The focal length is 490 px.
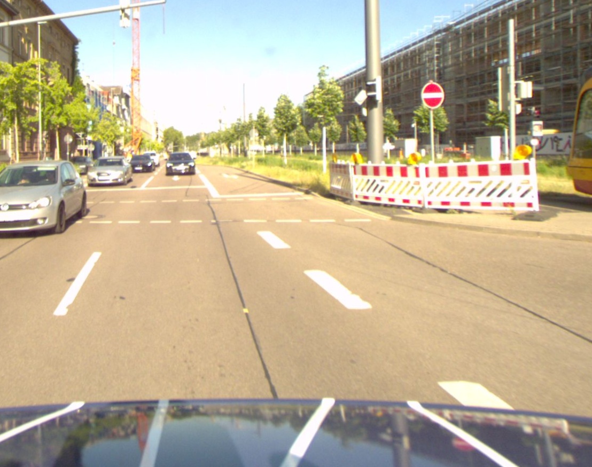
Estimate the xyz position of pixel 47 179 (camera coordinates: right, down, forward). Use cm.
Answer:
(-556, -112, 982)

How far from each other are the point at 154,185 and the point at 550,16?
5706cm

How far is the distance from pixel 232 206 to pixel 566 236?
7.77m

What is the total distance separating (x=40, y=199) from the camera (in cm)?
840

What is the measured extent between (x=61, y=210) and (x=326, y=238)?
17.0 ft

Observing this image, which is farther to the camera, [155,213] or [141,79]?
[141,79]

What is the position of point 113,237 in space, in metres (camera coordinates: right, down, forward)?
(-3.67, 0.15, 9.21)

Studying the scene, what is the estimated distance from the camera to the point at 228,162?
43786 millimetres

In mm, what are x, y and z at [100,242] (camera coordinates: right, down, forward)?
(-3727, 232, 8712)

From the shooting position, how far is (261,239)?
9.27 m

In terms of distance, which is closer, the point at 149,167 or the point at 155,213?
the point at 155,213

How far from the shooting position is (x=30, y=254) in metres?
7.58

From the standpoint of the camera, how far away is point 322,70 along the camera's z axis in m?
25.3

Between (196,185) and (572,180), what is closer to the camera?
(572,180)

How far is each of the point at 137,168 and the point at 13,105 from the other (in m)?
13.6

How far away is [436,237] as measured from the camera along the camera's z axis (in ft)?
31.7

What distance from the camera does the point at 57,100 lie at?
29.2 meters

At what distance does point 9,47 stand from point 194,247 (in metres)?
31.0

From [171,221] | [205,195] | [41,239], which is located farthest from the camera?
[205,195]

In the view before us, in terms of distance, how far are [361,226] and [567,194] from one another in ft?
19.1

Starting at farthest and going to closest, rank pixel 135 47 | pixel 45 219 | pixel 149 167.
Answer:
pixel 135 47
pixel 149 167
pixel 45 219

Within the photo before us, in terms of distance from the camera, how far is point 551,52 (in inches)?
2502

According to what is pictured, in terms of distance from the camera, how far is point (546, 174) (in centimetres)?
1474
